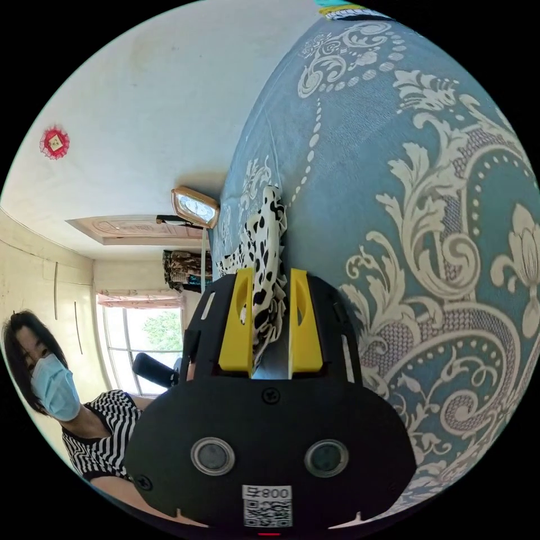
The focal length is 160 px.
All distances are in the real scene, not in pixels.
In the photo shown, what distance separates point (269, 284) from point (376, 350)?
138 mm

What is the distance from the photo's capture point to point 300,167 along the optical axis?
0.18m

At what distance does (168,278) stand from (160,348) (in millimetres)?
1967

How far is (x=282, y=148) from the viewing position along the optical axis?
0.759ft

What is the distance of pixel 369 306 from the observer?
105mm

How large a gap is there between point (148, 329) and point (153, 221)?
8.975 feet

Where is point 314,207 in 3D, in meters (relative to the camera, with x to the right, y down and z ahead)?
(0.051, -0.076, 0.164)

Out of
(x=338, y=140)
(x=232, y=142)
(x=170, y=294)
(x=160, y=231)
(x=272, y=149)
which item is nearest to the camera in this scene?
(x=338, y=140)

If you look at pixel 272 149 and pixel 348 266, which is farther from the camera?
pixel 272 149

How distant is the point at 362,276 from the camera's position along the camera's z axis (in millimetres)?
112

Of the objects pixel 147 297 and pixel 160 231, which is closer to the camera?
pixel 160 231

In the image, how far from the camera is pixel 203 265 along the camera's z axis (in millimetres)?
1247

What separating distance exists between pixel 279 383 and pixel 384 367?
93mm

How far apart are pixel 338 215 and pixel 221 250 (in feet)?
2.58

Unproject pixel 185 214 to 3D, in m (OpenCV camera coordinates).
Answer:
(-0.683, -0.502, 1.137)

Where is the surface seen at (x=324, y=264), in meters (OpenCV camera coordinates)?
(0.055, -0.011, 0.153)

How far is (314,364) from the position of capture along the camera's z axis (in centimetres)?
6.1

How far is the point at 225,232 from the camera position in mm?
743

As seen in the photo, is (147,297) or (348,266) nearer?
(348,266)

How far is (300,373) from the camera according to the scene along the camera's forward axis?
0.06m

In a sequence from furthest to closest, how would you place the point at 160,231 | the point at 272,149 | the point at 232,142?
the point at 160,231
the point at 232,142
the point at 272,149

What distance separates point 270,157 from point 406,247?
1.032ft

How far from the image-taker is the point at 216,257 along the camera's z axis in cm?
108.7
